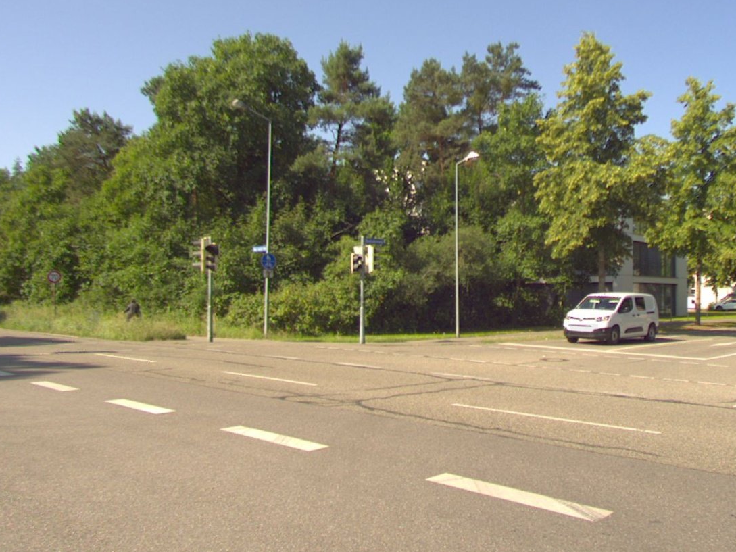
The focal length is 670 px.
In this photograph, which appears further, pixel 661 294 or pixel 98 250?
pixel 661 294

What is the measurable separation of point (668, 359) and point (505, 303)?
59.8 feet

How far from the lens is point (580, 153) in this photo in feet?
93.7

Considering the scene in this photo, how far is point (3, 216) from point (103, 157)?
1259 cm

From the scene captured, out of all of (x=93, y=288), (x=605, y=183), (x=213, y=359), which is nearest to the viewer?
(x=213, y=359)

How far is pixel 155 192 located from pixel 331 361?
71.3 feet

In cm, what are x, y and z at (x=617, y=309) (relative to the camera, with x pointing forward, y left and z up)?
(2255, -860, -111)

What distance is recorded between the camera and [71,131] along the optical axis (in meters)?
49.2

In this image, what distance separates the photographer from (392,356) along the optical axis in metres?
18.8

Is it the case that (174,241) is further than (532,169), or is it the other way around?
(174,241)

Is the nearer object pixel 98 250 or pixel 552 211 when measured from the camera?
pixel 552 211

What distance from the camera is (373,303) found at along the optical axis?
28.3 metres

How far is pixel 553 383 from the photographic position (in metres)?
12.2

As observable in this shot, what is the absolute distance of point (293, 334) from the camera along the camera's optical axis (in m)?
27.0

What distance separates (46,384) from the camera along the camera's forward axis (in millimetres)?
11395

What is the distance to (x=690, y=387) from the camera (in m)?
11.8

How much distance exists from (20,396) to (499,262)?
2521cm

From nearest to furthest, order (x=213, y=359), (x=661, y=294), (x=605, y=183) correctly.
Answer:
1. (x=213, y=359)
2. (x=605, y=183)
3. (x=661, y=294)

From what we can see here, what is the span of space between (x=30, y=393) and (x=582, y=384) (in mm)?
8949

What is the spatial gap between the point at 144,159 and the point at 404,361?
3125 cm

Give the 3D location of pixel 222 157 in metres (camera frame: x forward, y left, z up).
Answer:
(34.40, 7.17, 5.72)

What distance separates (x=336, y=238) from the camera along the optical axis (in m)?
35.1

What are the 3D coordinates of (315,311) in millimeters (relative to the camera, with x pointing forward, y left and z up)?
(27174, 2049, -1376)
